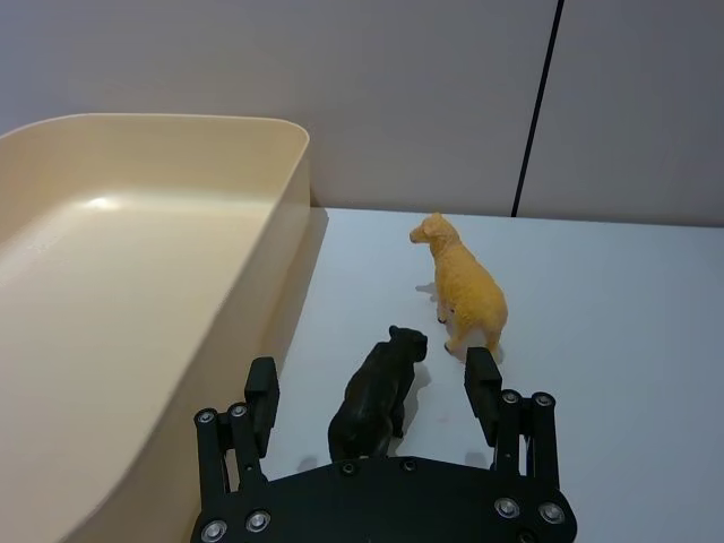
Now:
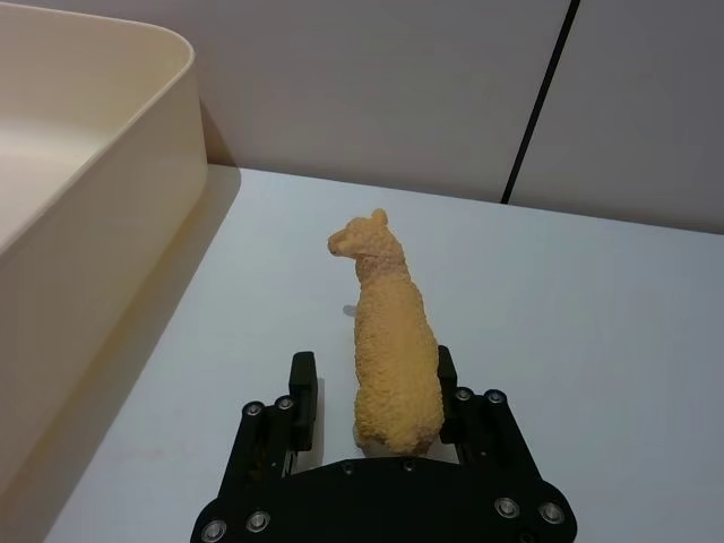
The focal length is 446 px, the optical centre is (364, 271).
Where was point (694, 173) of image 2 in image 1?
[644, 181]
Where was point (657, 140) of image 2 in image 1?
[614, 161]
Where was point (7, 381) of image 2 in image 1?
[255, 313]
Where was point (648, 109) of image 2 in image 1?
[603, 140]
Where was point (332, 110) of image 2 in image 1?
[387, 163]
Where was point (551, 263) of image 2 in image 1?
[552, 249]
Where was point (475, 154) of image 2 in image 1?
[489, 183]
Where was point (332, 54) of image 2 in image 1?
[387, 127]
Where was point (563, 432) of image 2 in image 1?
[574, 344]
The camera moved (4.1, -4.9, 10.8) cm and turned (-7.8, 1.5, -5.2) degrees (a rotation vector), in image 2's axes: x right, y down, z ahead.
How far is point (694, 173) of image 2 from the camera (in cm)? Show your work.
In image 1: (644, 181)
Lens distortion: small
With the camera's turn undone = (644, 181) rotated by (7.8, -1.5, 5.2) degrees = (647, 144)
Disparity in x = 647 - 694 = -47 px
Pixels from centre = 647 - 364 = 283 px
Depth = (focal length * move right - pixels from centre * move ahead) / disparity = (446 * 4.1 - 283 * 10.8) / (-47) = (1828.6 - 3056.4) / (-47) = -1227.8 / (-47) = 26.1 cm
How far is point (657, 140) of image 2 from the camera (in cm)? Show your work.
In image 1: (614, 161)
Lens distortion: small
With the camera's turn undone = (614, 161) rotated by (7.8, -1.5, 5.2) degrees = (620, 120)
Disparity in x = 620 - 657 = -37 px
Pixels from centre = 620 - 364 = 256 px
Depth = (focal length * move right - pixels from centre * move ahead) / disparity = (446 * 4.1 - 256 * 10.8) / (-37) = (1828.6 - 2764.8) / (-37) = -936.2 / (-37) = 25.3 cm
